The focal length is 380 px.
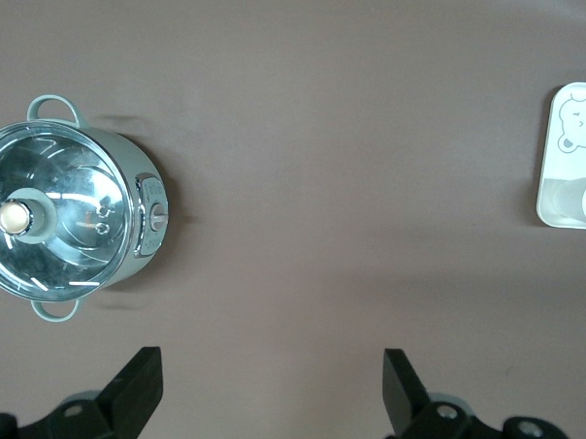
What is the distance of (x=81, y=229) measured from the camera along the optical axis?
551 millimetres

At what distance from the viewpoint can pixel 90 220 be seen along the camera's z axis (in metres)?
0.551

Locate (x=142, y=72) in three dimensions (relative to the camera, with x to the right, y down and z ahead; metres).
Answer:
(-0.242, -0.236, 0.606)

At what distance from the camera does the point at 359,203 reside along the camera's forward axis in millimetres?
608

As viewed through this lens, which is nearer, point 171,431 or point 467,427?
point 467,427

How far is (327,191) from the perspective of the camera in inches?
23.98

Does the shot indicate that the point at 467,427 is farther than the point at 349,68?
No

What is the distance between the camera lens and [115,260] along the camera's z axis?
511 millimetres

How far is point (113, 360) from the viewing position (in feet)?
2.154

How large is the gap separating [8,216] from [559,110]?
77.6 centimetres

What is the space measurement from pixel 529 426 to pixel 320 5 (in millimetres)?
621

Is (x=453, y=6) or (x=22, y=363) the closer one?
(x=453, y=6)

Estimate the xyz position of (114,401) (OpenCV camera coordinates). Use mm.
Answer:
(-55, 56, 114)

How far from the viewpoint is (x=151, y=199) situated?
20.97 inches

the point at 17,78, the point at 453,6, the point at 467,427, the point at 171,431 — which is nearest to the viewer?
the point at 467,427

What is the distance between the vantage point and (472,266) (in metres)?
0.609

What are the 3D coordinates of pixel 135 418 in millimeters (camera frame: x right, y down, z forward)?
(-54, 69, 128)

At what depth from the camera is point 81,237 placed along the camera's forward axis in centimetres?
55.2

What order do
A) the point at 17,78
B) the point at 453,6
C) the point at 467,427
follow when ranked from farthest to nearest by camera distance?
1. the point at 17,78
2. the point at 453,6
3. the point at 467,427

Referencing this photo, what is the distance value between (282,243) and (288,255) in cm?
2.2

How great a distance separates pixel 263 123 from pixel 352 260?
264 mm

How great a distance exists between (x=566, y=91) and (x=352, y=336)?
1.670 ft

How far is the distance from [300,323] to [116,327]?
32.0cm
